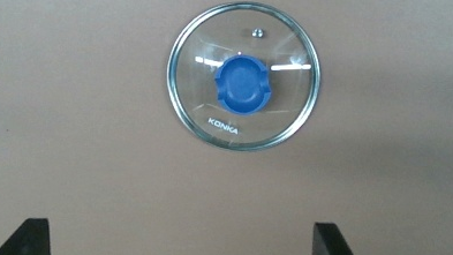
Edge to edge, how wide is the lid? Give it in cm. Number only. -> 17.3
